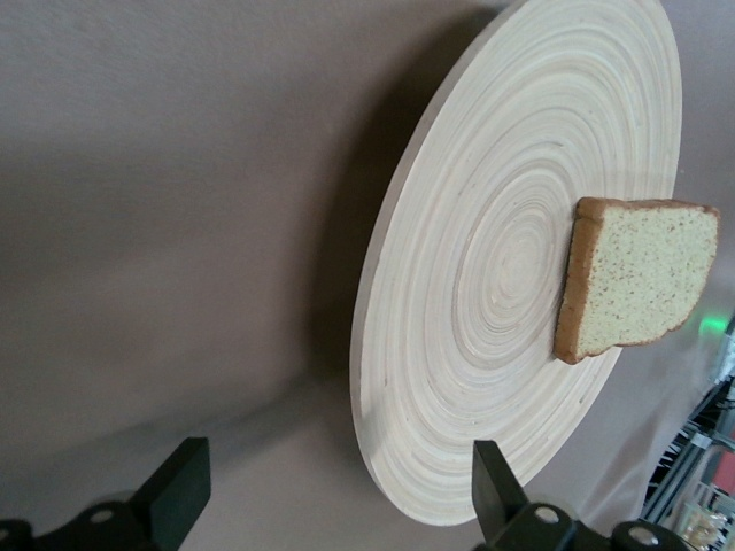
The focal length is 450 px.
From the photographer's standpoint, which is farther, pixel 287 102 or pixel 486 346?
pixel 486 346

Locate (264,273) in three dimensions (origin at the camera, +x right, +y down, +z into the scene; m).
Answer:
(-0.039, -0.002, 0.164)

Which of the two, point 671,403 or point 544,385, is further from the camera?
point 671,403

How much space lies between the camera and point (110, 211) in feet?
0.411

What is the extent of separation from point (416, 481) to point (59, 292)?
17.4 cm

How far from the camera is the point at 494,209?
0.223 meters

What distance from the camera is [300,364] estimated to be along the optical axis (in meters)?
0.190

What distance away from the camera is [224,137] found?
0.140 metres

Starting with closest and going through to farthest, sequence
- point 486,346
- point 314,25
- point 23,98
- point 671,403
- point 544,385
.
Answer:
point 23,98
point 314,25
point 486,346
point 544,385
point 671,403

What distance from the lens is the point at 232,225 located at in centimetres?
15.1

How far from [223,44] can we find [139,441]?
0.434ft

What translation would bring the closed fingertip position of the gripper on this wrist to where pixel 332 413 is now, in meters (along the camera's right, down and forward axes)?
(-0.008, 0.002, 0.049)

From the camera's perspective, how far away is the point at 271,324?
0.173 m

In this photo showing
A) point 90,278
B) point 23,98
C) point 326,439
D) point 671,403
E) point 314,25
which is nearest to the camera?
point 23,98

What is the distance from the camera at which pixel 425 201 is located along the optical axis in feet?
0.532

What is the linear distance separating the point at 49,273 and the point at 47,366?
28 millimetres

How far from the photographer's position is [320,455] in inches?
8.52

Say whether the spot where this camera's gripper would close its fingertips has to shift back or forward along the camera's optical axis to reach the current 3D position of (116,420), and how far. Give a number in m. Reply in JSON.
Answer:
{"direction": "back", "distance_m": 0.020}

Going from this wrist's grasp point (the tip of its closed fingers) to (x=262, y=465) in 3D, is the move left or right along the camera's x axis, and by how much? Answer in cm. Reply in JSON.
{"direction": "left", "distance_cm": 3.7}

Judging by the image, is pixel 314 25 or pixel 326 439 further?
pixel 326 439

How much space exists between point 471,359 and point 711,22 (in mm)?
368

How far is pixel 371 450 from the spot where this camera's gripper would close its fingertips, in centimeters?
1.9

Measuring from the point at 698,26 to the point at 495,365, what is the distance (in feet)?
1.087

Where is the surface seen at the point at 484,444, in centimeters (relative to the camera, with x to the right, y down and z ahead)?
(3.7, 5.4, 14.5)

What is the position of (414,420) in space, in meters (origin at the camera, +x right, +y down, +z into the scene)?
(0.021, 0.067, 0.213)

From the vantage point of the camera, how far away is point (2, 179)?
0.354ft

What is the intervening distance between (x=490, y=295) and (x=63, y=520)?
0.683 ft
